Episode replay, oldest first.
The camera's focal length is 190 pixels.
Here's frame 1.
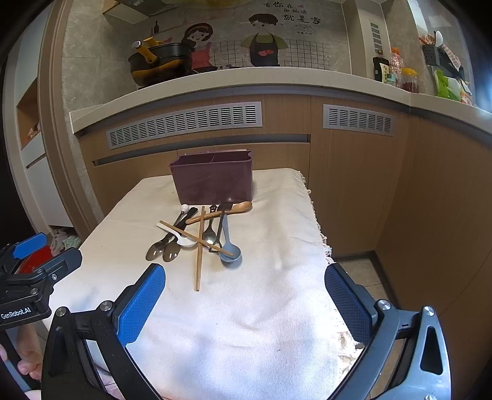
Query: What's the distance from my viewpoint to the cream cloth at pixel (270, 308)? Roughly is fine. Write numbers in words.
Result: twenty-one centimetres
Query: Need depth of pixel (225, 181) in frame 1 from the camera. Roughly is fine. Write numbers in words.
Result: forty-one centimetres
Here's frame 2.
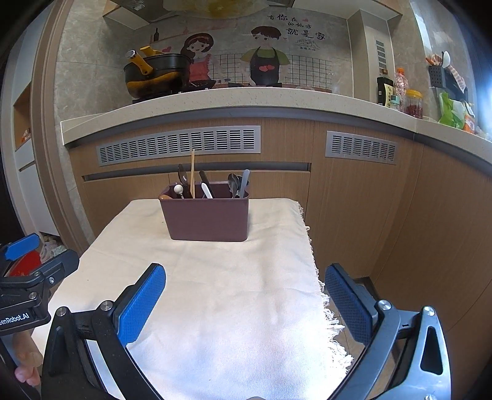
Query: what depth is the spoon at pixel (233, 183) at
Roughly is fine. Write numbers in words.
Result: forty-one centimetres
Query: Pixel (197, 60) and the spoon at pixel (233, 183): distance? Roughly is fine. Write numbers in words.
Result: ninety-two centimetres
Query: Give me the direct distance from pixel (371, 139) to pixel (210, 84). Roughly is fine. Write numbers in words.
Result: eighty-seven centimetres
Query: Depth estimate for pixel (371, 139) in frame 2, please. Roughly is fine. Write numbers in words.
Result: forty-six centimetres
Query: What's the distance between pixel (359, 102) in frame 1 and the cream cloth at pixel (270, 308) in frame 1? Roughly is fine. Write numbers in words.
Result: sixty-two centimetres
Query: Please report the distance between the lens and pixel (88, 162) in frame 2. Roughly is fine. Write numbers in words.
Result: fifty-four centimetres
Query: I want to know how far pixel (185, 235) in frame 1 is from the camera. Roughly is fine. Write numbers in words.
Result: thirty-four centimetres
